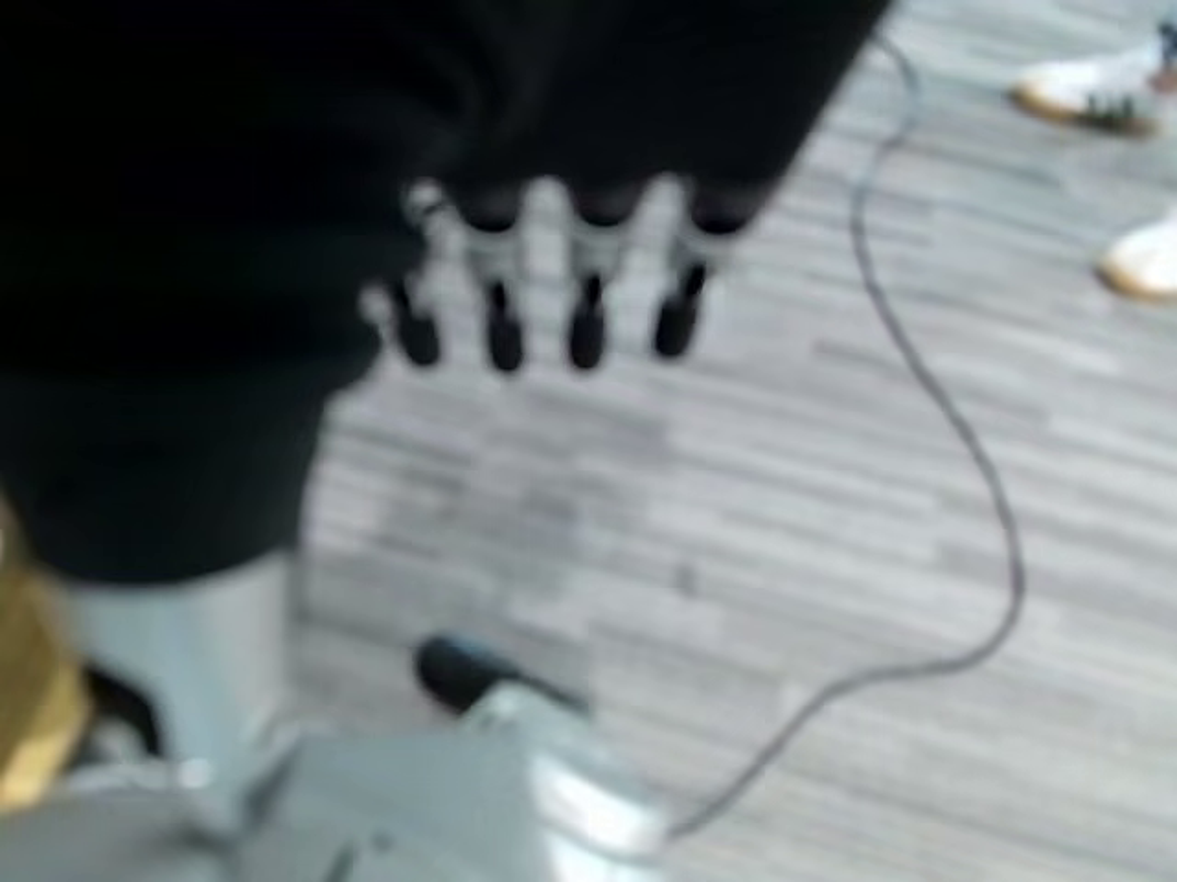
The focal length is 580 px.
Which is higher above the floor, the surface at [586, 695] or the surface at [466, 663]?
the surface at [466, 663]
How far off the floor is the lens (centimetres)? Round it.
64 centimeters
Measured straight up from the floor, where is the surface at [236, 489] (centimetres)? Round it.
50 centimeters
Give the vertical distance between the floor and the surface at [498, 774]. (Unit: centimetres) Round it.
33 centimeters
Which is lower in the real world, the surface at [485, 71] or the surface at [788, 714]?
the surface at [788, 714]
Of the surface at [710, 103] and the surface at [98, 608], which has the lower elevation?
the surface at [98, 608]
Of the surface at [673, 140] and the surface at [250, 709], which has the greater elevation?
the surface at [673, 140]
